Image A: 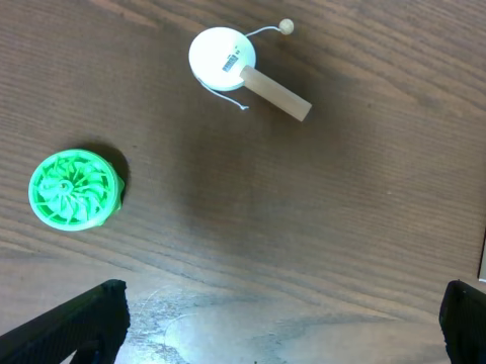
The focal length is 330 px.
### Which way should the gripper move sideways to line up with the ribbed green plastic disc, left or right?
Left.

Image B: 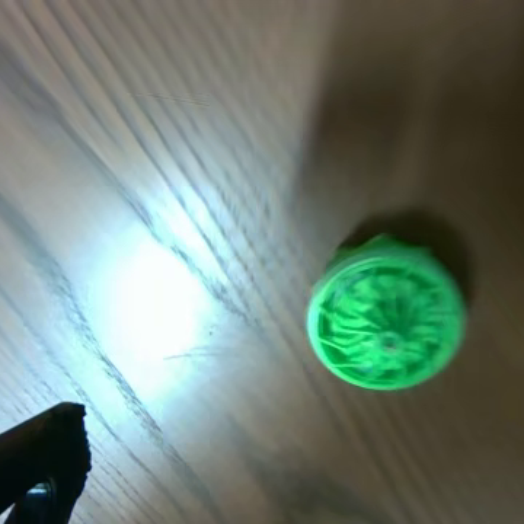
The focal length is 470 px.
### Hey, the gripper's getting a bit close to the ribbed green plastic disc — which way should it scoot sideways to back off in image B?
Left.

